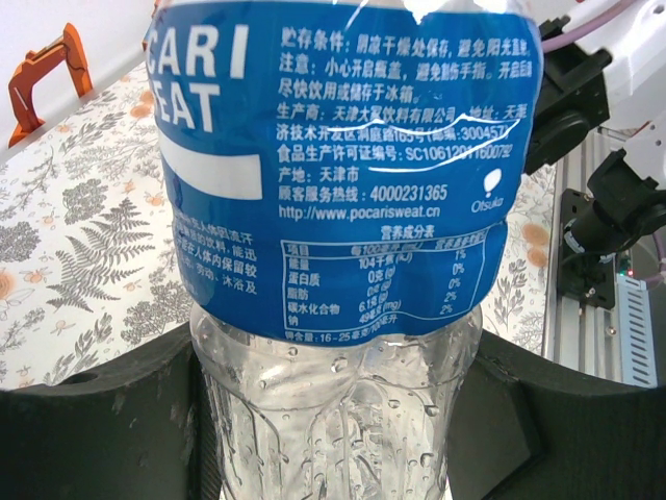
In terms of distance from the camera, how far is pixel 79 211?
49.3 centimetres

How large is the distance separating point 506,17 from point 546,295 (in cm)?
52.7

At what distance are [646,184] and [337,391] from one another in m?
0.503

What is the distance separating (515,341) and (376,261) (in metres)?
0.466

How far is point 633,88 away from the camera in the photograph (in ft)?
0.906

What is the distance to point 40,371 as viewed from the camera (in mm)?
383

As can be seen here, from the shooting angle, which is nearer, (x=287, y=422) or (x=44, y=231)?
(x=287, y=422)

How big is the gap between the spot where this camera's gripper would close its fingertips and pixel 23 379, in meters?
0.380

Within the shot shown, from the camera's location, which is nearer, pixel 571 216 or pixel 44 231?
pixel 44 231

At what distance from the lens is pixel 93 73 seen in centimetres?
65.2

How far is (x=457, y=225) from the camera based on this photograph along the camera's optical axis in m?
0.064

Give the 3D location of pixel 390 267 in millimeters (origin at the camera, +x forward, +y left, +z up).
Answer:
(63, -10, -3)

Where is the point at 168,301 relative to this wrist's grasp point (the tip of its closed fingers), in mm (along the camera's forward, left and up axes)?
(291, 176, -36)

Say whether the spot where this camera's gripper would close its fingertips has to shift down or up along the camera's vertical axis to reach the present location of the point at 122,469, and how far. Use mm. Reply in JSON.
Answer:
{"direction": "down", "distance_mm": 18}

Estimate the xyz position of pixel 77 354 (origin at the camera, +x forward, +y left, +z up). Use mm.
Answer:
(396, 247, -102)

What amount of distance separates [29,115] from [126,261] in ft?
1.015

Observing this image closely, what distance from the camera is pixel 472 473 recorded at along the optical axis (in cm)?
9.0

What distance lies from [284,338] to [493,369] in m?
0.044

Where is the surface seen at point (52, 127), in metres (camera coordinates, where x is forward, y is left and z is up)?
(0.588, 0.403, 0.180)

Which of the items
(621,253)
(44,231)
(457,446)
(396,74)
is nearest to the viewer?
(396,74)

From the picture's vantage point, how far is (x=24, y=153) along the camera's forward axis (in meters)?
0.534

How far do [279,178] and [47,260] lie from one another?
0.501 m

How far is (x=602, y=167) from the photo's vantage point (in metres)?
0.477

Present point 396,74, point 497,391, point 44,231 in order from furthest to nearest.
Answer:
point 44,231
point 497,391
point 396,74

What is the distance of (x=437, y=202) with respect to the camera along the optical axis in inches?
2.39

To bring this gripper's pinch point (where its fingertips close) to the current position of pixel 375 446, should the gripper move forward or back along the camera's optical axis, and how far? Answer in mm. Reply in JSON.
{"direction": "back", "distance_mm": 61}

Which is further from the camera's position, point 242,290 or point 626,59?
point 626,59
